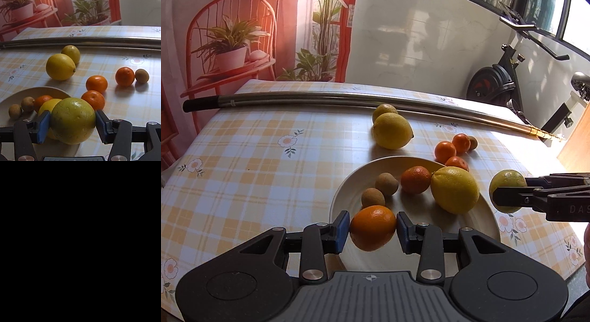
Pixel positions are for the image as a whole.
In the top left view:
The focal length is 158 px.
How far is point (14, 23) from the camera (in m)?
0.935
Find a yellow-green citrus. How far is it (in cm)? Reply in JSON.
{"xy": [73, 120], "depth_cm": 12.1}
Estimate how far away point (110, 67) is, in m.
0.336
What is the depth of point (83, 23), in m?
1.110
